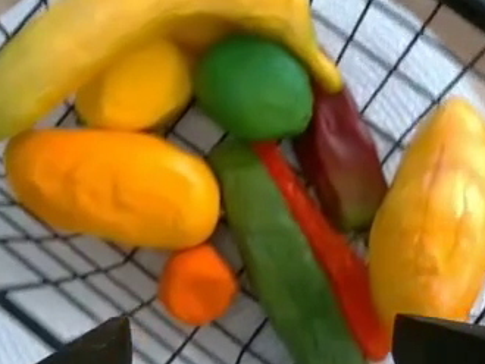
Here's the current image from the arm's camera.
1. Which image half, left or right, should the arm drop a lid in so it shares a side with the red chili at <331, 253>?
Right
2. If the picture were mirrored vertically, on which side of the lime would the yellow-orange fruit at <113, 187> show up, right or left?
Left
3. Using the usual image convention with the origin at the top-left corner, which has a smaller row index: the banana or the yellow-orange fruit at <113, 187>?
The banana
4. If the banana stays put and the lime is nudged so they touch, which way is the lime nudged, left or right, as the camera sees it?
Left
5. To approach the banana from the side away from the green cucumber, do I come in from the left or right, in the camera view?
Left
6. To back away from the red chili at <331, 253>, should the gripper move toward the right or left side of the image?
Left
